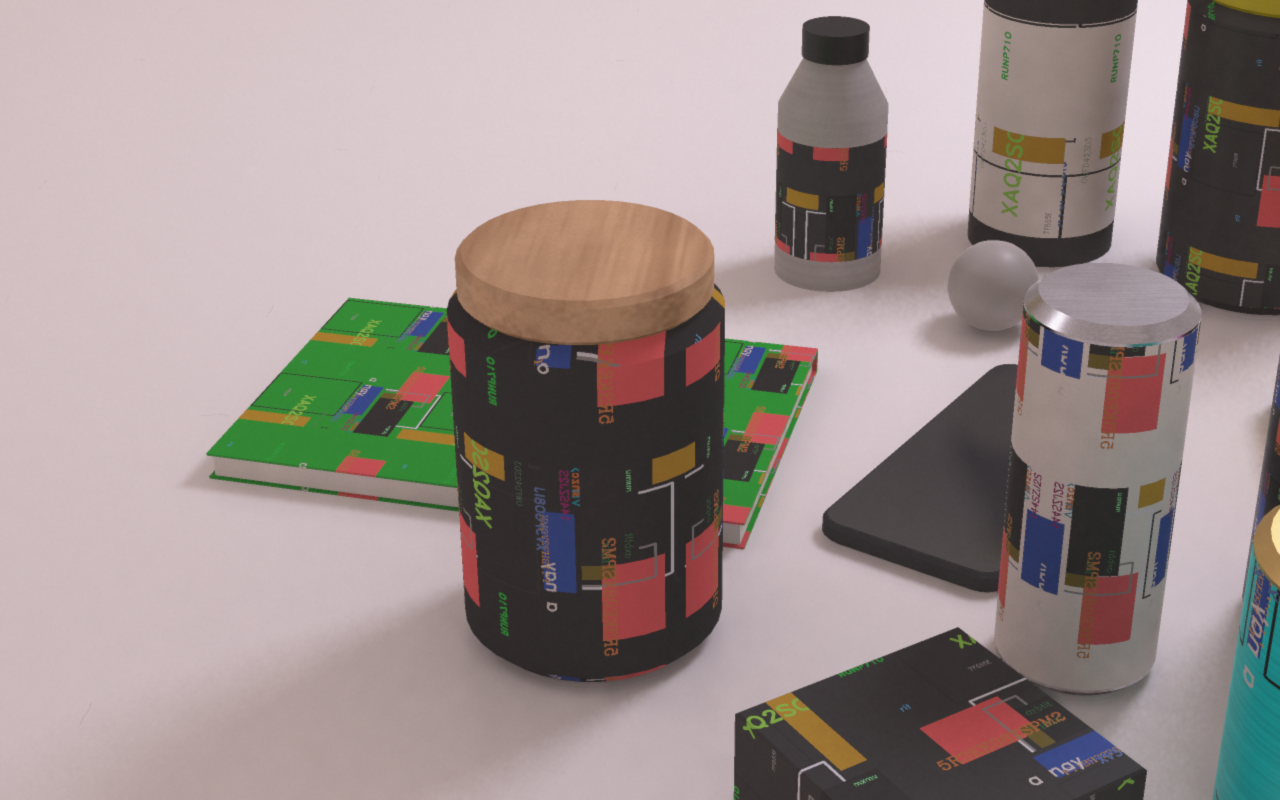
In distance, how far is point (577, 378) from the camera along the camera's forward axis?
0.604 meters

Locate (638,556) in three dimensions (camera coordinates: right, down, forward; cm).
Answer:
(0.0, 5.0, 63.8)

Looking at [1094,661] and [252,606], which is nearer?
[1094,661]

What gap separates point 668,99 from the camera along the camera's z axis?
1160mm

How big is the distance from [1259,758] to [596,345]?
0.727ft

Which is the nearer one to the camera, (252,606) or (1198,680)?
(1198,680)

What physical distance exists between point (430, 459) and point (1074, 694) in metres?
0.262

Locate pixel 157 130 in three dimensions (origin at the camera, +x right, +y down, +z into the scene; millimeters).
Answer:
(-270, -151, 1125)

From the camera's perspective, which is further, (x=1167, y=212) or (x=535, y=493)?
(x=1167, y=212)

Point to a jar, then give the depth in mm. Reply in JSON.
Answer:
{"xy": [589, 436], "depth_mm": 614}

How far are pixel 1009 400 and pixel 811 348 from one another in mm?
88

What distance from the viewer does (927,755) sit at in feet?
1.867

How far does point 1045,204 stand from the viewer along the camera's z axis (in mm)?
935

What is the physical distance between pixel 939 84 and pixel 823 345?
351 millimetres

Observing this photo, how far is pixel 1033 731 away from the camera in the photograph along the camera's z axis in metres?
0.578

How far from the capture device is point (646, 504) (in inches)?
24.80

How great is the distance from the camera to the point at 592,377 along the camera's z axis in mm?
604

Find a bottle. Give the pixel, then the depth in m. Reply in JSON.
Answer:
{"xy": [831, 162], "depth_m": 0.899}

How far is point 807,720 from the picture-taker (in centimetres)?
58.4
